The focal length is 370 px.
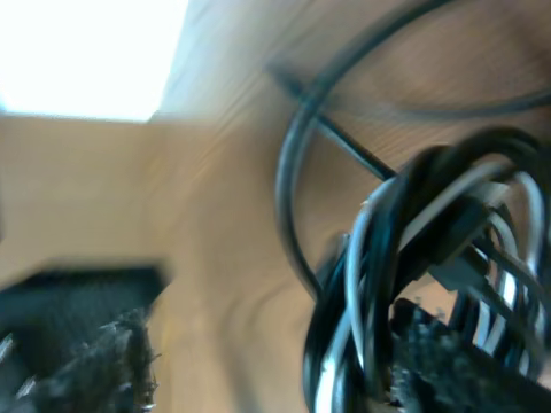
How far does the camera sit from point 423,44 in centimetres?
19.3

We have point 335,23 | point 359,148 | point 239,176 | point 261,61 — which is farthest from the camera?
point 239,176

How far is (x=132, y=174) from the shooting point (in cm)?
98.2

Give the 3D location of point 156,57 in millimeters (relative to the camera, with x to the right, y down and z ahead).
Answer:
(-272, -340, 834)

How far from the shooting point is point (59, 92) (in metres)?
0.910

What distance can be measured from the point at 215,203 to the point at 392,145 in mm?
376

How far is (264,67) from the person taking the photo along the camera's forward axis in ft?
1.240

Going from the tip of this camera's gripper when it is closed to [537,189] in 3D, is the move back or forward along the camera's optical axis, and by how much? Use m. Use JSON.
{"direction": "forward", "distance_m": 0.042}

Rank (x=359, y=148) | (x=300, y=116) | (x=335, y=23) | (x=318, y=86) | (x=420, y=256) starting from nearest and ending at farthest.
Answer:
1. (x=420, y=256)
2. (x=359, y=148)
3. (x=335, y=23)
4. (x=318, y=86)
5. (x=300, y=116)

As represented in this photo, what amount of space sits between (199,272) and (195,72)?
35.7cm

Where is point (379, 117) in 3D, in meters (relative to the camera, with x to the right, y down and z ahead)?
(0.062, -0.053, 0.225)

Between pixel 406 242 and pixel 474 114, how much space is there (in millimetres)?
102

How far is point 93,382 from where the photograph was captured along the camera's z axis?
66 mm

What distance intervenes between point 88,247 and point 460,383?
0.966 meters

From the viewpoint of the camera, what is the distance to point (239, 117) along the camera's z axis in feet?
1.479

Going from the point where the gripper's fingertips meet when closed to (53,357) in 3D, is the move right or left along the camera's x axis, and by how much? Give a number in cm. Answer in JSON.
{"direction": "left", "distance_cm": 9.3}

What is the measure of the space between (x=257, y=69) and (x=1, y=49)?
2.274 ft

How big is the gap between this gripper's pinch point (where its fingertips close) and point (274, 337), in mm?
289

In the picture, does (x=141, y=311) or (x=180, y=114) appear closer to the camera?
(x=141, y=311)

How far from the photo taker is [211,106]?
1.833ft

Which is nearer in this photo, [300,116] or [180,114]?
[300,116]

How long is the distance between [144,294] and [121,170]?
883 mm

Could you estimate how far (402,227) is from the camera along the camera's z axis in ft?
0.315

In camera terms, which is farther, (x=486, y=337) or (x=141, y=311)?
(x=141, y=311)

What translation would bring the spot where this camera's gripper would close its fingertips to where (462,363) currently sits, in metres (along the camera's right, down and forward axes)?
(0.036, -0.008, -0.031)

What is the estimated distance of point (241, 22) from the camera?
43.6cm

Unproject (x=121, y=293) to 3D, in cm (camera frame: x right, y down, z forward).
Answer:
(-7.1, 4.0, 16.7)
